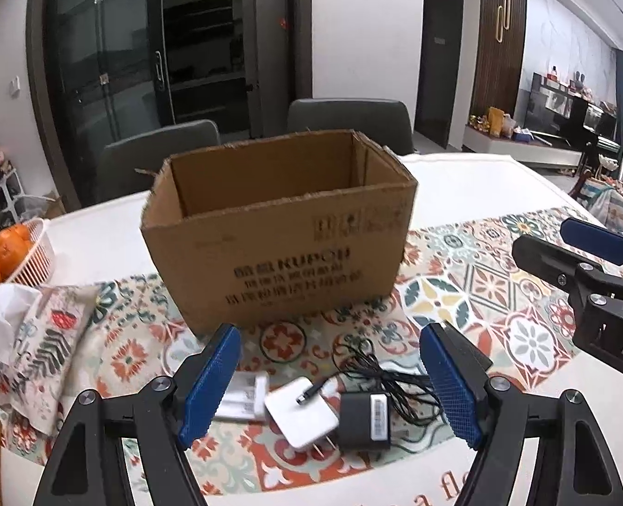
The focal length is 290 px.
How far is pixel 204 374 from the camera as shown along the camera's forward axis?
78 millimetres

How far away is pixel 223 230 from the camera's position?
20.2cm

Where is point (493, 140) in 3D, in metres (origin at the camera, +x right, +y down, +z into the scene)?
(1.565, -0.987, 1.960)

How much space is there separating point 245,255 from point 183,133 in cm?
53.8

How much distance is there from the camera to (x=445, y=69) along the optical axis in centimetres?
236.5

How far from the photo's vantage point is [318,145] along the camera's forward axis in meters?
0.325

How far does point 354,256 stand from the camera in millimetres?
256

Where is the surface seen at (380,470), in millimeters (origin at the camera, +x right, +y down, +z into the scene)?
(53, 177, 176)

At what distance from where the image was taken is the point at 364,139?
0.308 metres

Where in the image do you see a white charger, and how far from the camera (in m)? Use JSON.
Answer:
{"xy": [301, 409], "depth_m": 0.204}

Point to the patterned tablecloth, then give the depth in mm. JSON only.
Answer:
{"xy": [486, 290], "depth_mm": 316}

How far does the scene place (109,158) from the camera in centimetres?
57.3

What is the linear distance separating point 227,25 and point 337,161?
321.4 cm

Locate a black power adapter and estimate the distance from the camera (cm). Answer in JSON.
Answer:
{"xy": [365, 419], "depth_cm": 18.9}

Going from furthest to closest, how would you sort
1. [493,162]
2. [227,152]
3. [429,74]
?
1. [429,74]
2. [493,162]
3. [227,152]

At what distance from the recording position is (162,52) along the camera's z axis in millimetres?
992

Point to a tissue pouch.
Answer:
(38,339)

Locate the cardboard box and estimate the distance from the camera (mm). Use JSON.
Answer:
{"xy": [283, 238], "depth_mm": 221}

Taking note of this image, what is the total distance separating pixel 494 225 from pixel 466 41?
2.679 meters

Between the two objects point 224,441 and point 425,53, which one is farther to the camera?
point 425,53

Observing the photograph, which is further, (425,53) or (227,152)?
(425,53)

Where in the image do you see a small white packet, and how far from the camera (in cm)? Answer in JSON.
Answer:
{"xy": [241, 399], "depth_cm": 22.4}

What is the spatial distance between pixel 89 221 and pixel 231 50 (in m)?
2.967
